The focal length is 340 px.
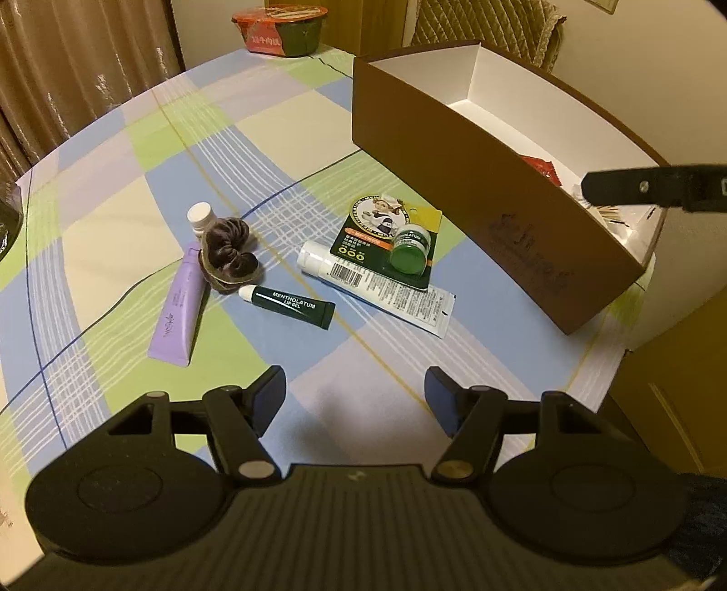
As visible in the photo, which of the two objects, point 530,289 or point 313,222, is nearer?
point 530,289

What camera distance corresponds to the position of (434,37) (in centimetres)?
76.0

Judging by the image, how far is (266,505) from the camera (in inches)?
1.89

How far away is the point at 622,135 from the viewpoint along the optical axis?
29.7cm

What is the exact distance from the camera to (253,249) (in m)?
0.318

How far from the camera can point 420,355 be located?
27.1 centimetres

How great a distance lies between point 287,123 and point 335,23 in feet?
1.877

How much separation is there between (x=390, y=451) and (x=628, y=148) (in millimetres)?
445

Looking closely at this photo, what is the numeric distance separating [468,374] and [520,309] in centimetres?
8.7

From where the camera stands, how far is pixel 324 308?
284mm

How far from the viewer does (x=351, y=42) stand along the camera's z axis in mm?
799

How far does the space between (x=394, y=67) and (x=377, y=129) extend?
0.093m

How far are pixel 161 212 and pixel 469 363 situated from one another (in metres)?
0.362

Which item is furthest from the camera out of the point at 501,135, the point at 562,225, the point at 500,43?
the point at 500,43

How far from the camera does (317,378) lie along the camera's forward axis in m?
0.259

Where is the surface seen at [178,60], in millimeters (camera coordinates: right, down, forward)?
(-785, -1011, 1085)

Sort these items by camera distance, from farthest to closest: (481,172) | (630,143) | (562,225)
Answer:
(630,143)
(481,172)
(562,225)

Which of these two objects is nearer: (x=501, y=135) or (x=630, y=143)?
(x=630, y=143)

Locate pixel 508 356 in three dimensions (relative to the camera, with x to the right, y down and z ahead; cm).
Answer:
(13.2, 5.7, 27.2)

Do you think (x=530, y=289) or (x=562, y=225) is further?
(x=530, y=289)

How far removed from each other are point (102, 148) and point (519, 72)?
25.90 inches

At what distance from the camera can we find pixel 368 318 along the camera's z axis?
28.6 cm

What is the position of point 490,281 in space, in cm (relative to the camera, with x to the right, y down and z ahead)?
(12.8, -0.8, 30.8)
